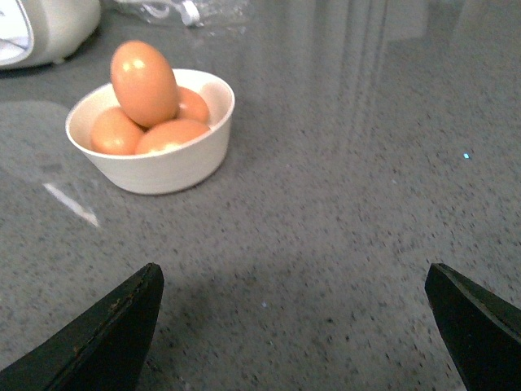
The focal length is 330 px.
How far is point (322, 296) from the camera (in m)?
0.17
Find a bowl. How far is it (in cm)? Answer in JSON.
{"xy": [167, 171], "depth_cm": 20.6}
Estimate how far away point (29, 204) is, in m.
0.23
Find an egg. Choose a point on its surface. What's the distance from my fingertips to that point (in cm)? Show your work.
Where the fingertips would meet: at (286, 272), depth ~ 10.0 cm
Egg: at (142, 75), depth ~ 20.4 cm
Ahead = object depth - fingertip depth = 20.4 - 10.0 = 10.4 cm
Right of the fingertips ~ -8.3 cm
Down from the fingertips ~ -10.1 cm
Distance = sqrt(ahead**2 + right**2 + down**2) = sqrt(10.4**2 + (-8.3)**2 + (-10.1)**2) = 16.7 cm
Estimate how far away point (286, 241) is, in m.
0.20
